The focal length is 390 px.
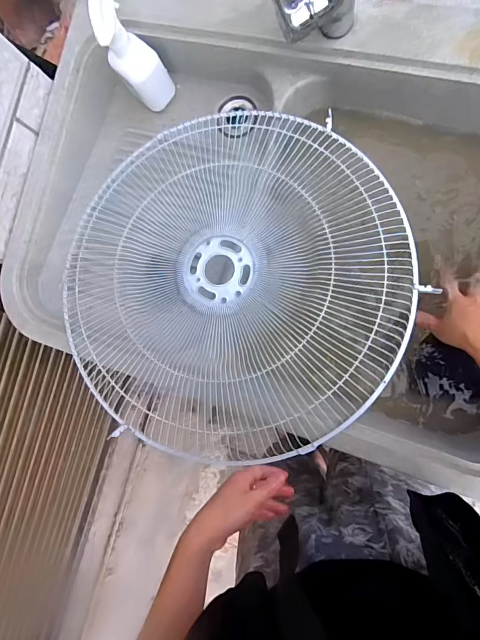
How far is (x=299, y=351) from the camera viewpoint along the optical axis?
0.456m

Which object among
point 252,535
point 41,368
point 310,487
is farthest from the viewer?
point 41,368

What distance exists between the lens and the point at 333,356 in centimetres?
45.8

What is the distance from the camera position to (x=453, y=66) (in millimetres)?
464

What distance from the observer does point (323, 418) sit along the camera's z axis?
45.9 cm

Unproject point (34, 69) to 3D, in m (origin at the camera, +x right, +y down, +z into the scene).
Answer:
(-0.292, -0.356, 0.542)

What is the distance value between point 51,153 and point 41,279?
193 millimetres

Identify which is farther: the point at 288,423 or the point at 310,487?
the point at 310,487

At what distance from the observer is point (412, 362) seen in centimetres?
56.6

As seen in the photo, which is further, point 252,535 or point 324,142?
point 252,535

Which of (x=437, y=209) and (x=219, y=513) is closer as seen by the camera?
(x=219, y=513)

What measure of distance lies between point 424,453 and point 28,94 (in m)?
0.720

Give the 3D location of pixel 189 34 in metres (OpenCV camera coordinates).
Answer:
(-0.071, -0.404, 0.539)

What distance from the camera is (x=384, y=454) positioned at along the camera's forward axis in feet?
1.586

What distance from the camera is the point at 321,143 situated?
49.7 cm

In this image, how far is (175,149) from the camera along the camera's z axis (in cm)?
53.9

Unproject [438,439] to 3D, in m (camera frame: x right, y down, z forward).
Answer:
(0.278, 0.167, 0.549)

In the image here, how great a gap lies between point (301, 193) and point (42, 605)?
143.8 cm

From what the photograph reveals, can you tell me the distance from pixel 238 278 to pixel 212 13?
37.1 cm

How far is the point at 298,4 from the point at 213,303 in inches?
14.01

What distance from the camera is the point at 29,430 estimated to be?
2.960ft

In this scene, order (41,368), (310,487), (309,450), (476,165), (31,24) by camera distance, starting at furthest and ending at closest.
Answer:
1. (31,24)
2. (41,368)
3. (310,487)
4. (476,165)
5. (309,450)

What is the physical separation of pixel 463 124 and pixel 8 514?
3.932 ft
